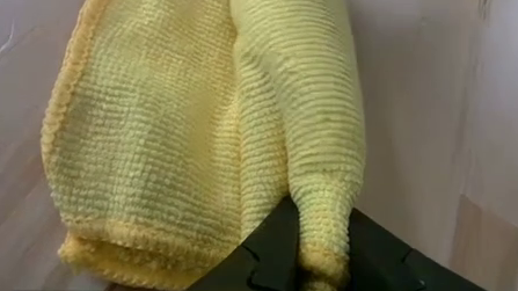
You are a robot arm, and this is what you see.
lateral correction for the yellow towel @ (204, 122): left
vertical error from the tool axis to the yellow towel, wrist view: up: 0.025m
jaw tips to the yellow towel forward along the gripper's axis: 0.015m
